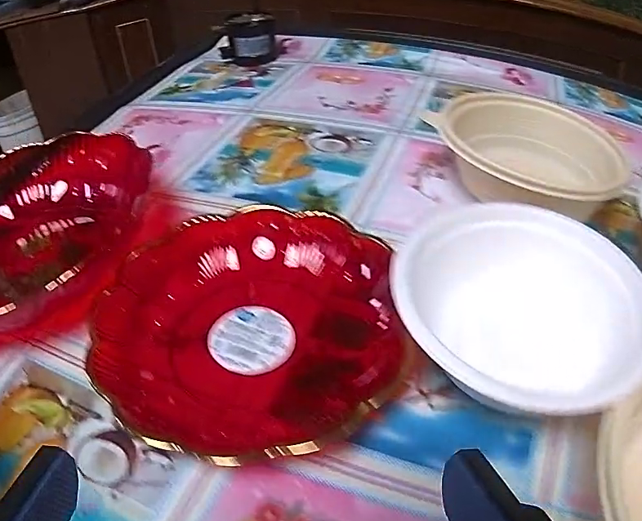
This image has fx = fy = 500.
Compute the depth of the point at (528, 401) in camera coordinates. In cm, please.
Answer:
about 17.1 cm
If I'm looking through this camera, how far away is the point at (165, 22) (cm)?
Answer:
about 137.1 cm
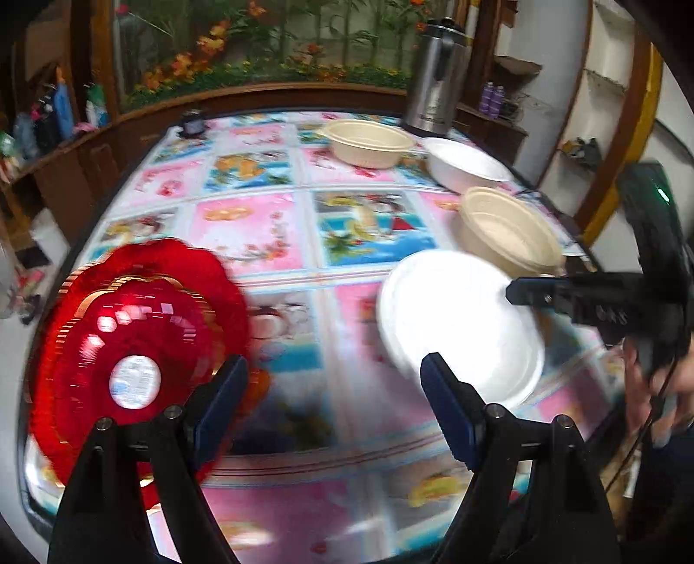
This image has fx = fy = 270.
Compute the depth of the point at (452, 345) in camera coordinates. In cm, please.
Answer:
about 18.3 cm
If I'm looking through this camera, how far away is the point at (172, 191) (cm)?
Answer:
about 31.1 cm
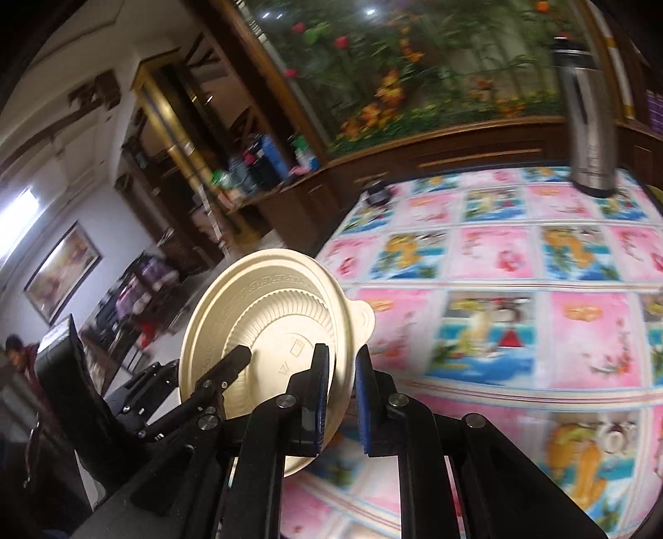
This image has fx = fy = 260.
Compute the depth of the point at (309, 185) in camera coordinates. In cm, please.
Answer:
about 150.8 cm
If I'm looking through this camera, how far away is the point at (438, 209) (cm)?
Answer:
about 48.1 cm
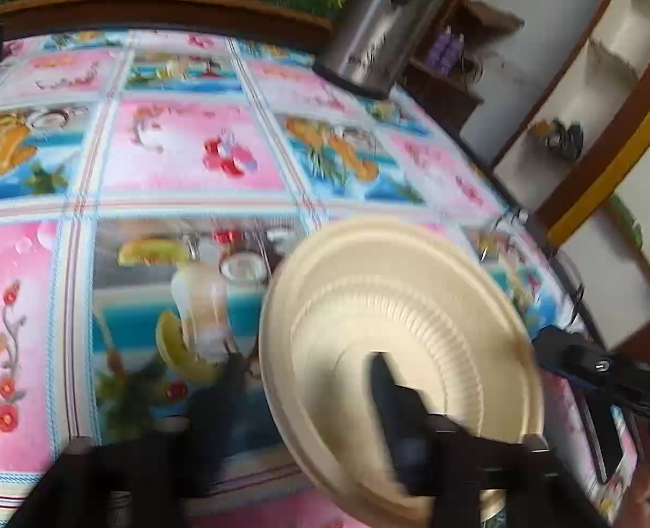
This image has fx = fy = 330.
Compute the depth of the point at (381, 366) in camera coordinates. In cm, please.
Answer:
about 10.7 cm
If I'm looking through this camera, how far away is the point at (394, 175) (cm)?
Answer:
about 30.8 cm
